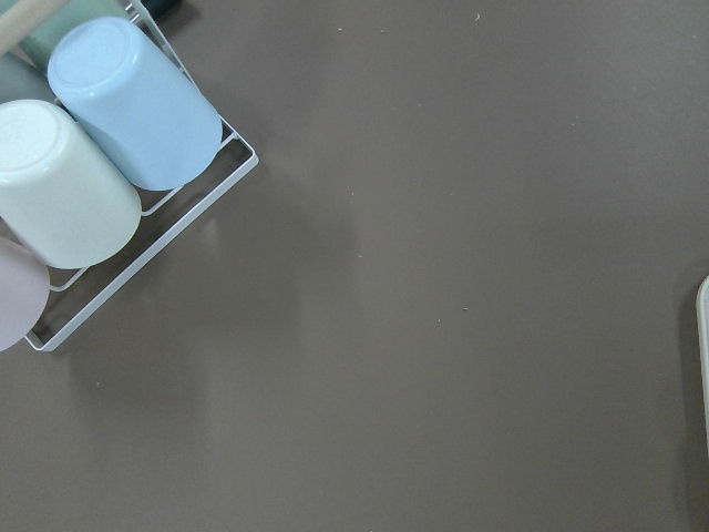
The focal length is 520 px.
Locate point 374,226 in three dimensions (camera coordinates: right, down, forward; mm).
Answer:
(16, -34, 409)

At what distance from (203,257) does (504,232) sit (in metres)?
0.239

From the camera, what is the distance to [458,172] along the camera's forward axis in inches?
16.32

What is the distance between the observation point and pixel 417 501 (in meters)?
0.366

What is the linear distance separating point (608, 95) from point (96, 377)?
0.465 meters

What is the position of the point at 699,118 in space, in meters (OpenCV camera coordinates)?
(0.279, -0.122, 0.415)

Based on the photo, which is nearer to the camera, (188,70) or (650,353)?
(650,353)

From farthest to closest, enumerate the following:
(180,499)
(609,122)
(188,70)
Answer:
(188,70)
(609,122)
(180,499)

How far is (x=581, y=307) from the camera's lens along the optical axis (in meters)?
0.388

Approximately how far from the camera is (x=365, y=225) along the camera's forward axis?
1.342 ft

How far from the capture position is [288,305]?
0.399 metres

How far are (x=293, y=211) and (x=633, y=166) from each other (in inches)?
10.75

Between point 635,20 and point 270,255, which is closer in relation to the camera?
point 270,255

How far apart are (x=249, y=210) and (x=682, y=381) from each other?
1.153 feet

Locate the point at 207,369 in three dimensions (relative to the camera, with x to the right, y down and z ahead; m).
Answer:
(-0.112, 0.076, 0.392)

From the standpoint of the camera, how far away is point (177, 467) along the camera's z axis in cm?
37.9

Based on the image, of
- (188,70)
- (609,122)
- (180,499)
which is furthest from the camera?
(188,70)

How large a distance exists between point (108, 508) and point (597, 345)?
1.244 ft

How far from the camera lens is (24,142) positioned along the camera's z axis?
0.880ft

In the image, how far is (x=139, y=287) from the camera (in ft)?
1.338

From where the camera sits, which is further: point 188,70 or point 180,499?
point 188,70

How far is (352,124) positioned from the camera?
42.7cm

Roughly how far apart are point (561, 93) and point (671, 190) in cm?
11.6
